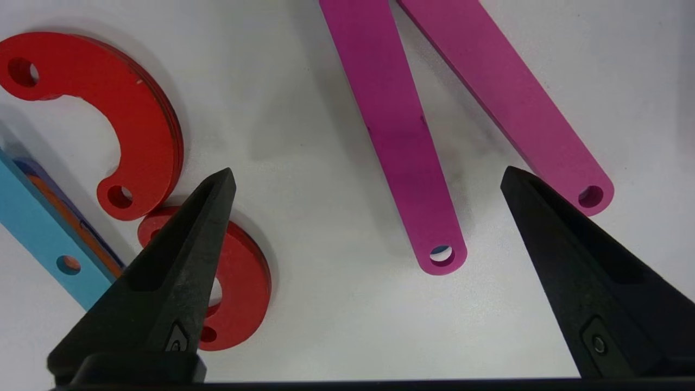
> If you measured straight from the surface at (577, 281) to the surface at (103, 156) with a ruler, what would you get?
16.3 cm.
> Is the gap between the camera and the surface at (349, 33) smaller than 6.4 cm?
Nope.
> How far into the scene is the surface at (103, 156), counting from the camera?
13.6 cm.
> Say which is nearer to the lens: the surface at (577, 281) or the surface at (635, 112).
The surface at (577, 281).
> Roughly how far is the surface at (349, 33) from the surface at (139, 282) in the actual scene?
9.1 cm.
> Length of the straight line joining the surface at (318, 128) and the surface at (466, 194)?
6.4 cm.
